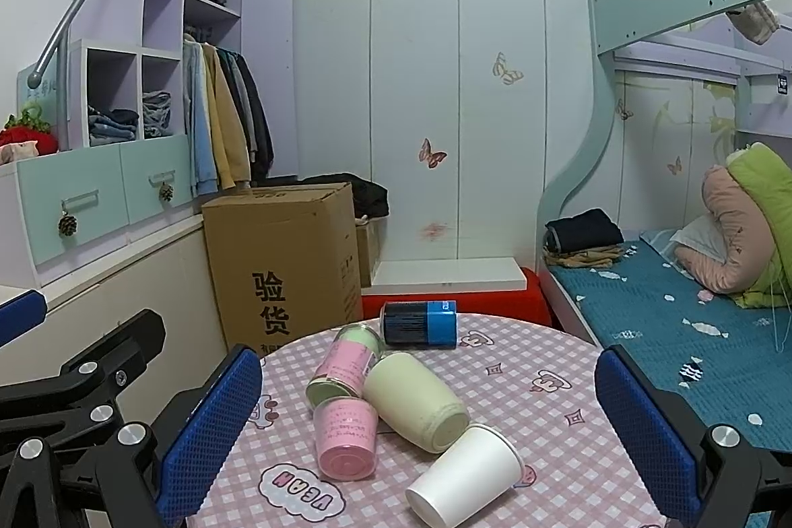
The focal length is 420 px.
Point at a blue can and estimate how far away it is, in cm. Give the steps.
Pixel: (418, 323)
Endpoints: (380, 326), (457, 324)
Apparent span = √((457 − 380)² + (326 − 324)²) = 77 px
True span ≈ 11.0 cm
Distance from the camera = focal length × true span / apparent span = 420 × 11.0 / 77 = 60.0 cm
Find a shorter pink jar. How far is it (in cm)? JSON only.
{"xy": [347, 436], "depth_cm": 34.7}
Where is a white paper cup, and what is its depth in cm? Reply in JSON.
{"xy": [465, 477], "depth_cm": 29.4}
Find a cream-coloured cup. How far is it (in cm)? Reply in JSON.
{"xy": [416, 400], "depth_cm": 38.7}
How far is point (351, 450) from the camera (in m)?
0.339
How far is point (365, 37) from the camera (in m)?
1.701
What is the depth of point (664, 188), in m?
1.819
